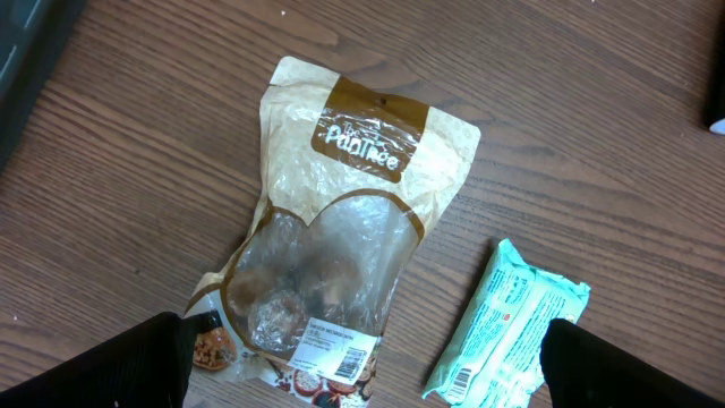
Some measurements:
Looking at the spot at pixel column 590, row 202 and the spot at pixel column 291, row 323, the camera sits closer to the spot at pixel column 291, row 323.
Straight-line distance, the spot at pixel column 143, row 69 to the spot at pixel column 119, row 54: 0.02 metres.
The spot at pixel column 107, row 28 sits 0.26 metres from the camera.
